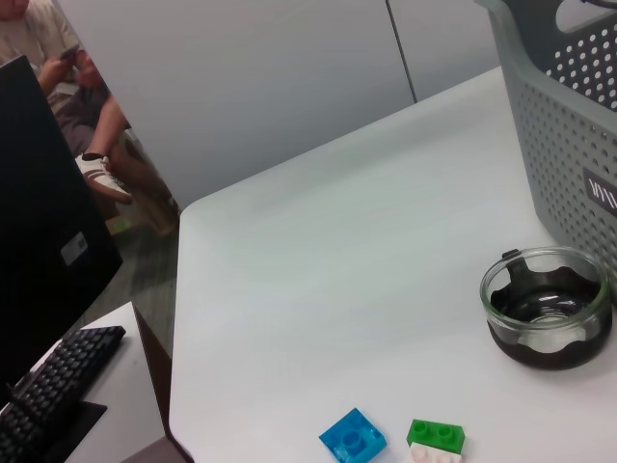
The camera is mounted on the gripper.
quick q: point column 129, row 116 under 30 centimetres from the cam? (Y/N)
N
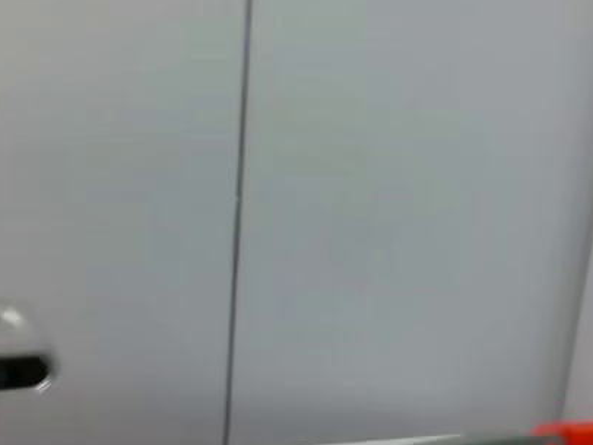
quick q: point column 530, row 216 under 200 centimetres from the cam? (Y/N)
Y
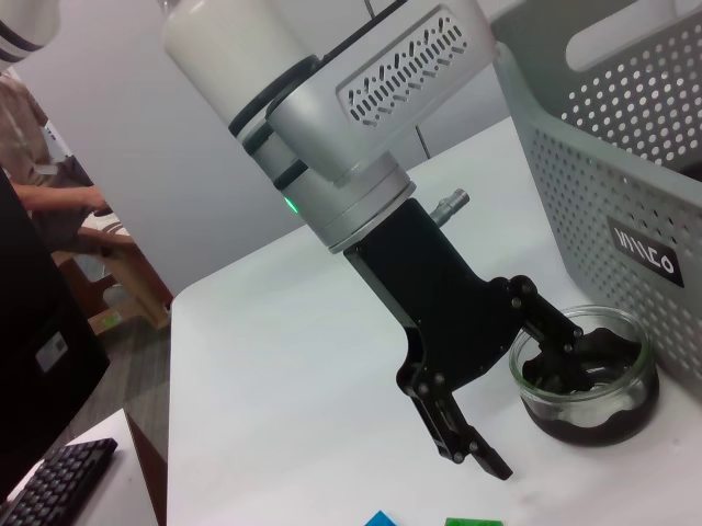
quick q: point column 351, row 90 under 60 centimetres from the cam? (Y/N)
Y
